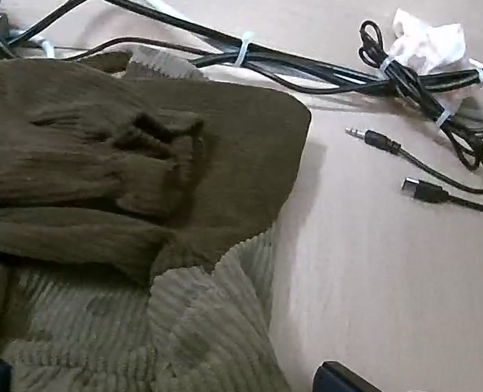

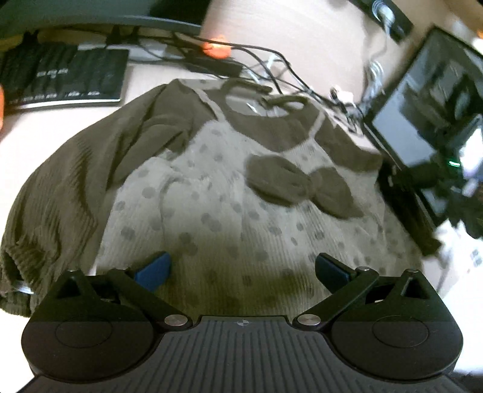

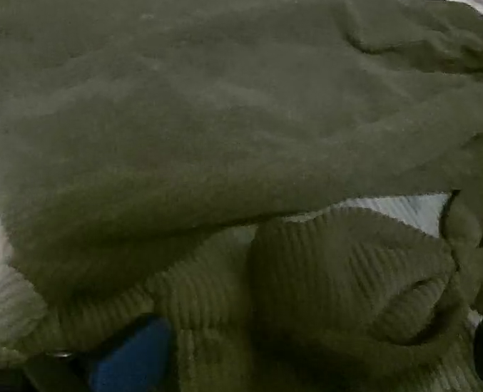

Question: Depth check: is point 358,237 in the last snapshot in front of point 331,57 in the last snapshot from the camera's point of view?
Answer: yes

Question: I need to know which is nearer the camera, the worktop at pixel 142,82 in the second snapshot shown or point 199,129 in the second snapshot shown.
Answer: point 199,129 in the second snapshot shown

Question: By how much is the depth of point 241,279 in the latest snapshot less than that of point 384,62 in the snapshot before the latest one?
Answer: 0.293 meters

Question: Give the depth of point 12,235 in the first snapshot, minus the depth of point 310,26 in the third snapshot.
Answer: -0.065 meters

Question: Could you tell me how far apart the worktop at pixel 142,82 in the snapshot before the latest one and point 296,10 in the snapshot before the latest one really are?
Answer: ~0.348 meters

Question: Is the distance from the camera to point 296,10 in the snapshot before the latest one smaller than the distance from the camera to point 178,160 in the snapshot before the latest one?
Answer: no

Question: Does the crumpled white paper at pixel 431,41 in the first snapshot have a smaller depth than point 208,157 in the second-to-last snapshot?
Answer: no

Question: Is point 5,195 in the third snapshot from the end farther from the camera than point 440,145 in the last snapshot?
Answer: no

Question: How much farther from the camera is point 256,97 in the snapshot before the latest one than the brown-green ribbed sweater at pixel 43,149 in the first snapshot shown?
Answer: 0.134 meters

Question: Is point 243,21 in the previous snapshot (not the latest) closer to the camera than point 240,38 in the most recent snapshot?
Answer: no

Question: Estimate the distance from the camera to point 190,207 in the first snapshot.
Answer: ~0.200 meters

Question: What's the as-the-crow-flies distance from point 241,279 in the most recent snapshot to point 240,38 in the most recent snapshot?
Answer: ~0.104 meters

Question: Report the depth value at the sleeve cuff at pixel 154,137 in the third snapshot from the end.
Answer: ~0.208 meters

